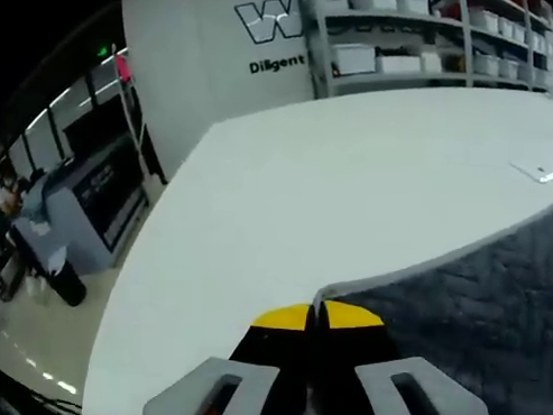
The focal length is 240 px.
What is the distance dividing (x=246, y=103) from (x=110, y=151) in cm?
156.0

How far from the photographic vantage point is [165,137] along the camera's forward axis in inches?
101.84

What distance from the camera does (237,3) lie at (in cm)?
185.8

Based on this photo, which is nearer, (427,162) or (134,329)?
(134,329)

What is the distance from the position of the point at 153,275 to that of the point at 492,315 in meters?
0.24

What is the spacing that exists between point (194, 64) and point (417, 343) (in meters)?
2.85

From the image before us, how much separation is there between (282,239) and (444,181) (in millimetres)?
169

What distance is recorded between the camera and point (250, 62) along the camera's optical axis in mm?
2251

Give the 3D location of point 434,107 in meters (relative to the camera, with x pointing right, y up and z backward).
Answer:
(0.356, 0.232, -0.422)

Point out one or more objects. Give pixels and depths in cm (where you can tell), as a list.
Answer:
- white table (319, 199): 22.0 cm
- dark grey towel (533, 311)

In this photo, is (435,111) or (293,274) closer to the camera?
(293,274)

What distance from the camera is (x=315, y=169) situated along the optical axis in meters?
0.27

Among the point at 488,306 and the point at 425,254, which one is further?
the point at 425,254

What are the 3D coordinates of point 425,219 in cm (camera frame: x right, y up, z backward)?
(11.5, -1.0, -16.0)

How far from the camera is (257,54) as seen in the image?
7.245 feet

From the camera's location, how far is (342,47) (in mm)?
1696

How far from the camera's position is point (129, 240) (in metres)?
1.94

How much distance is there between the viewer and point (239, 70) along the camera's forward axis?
2286 mm
